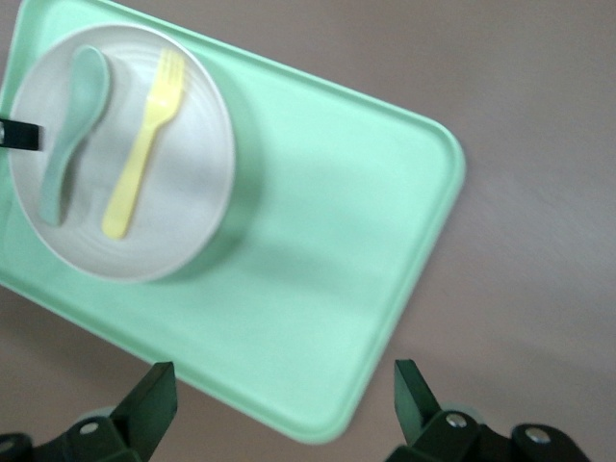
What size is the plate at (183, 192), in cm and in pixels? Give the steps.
True span ~ 19.4 cm
Opposite edges: (122, 24), (122, 280)
Span in pixels = 280 - 24 = 256 px
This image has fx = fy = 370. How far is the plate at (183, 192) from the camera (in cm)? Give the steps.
Depth = focal length * true span / span in pixels = 370 * 19.4 / 256 = 28.0 cm
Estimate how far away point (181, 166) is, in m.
0.30
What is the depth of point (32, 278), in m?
0.35
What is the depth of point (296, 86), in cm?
27.7
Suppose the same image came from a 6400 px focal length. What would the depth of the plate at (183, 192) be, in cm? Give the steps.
Depth = focal length * true span / span in pixels = 6400 * 19.4 / 256 = 485.0 cm
